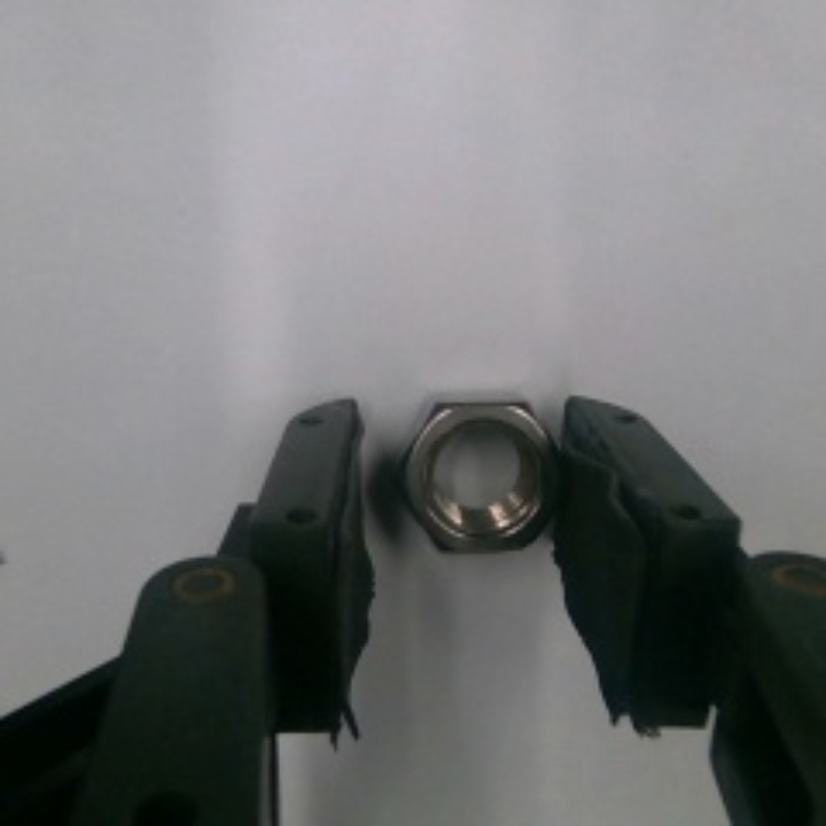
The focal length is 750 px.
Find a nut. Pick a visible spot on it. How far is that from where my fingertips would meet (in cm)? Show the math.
Where the fingertips would meet: at (457, 456), depth ≈ 11.2 cm
Nut: at (497, 524), depth ≈ 9.0 cm
Forward = object depth − fingertip depth = 9.0 − 11.2 = -2.2 cm
Right of the fingertips ≈ 0.3 cm
Down from the fingertips ≈ 0.7 cm
Distance = √(forward² + right² + down²) = √((-2.2)² + 0.3² + 0.7²) = 2.3 cm
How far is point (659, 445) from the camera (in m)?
0.08
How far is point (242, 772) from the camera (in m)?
0.05
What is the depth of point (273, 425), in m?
0.11
